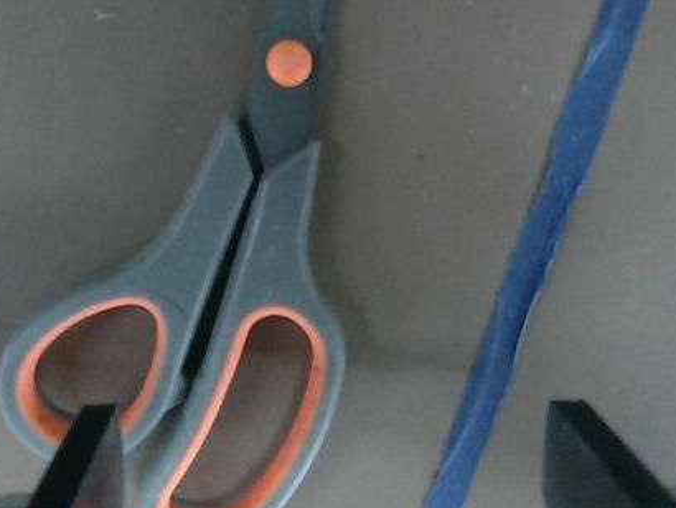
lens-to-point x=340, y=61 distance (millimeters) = 173
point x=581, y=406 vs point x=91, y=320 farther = point x=91, y=320
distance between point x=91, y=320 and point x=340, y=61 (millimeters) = 85
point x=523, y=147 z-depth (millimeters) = 179
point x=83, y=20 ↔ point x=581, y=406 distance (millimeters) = 130
